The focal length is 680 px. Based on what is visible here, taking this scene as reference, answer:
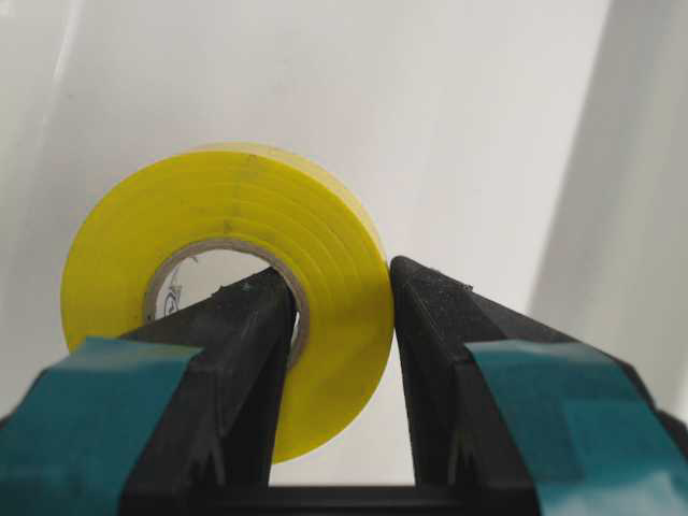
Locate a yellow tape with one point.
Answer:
[226, 268]

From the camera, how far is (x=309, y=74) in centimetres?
22.6

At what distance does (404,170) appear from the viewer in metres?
0.23

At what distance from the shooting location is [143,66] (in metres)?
0.23

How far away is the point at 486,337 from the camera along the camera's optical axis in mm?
107

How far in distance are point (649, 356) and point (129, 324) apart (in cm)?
14.1

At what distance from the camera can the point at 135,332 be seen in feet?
0.35

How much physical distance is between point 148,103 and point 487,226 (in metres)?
0.12

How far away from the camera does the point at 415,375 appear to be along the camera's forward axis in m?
0.14

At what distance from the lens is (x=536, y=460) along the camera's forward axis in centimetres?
7.2

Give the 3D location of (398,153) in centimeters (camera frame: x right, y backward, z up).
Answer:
(2.0, -22.5, 3.3)

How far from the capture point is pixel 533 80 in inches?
8.82

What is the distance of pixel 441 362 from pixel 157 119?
0.16 meters

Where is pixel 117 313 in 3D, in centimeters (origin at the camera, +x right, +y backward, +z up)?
(-4.2, -13.3, -1.1)
